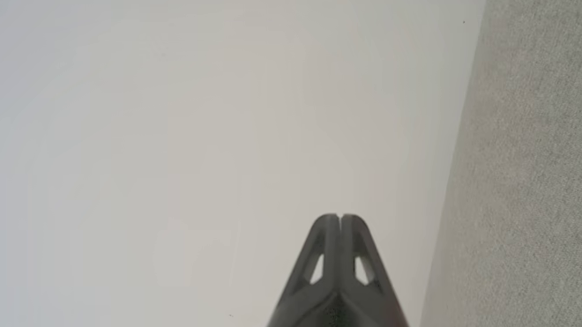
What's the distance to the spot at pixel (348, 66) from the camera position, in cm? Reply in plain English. Along the camera's viewing axis, the spot at pixel (348, 66) is 53.9 cm out.
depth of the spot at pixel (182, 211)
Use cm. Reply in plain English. Relative to the camera, the spot at pixel (182, 211) sits at a depth of 63.6 cm.
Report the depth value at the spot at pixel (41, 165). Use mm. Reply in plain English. Relative to the camera, the spot at pixel (41, 165) sits at a depth of 613 mm.
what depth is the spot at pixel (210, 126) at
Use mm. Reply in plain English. Measured from the camera, the spot at pixel (210, 126) is 582 mm away.
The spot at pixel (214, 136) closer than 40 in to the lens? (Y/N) Y
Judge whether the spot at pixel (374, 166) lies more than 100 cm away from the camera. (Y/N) N
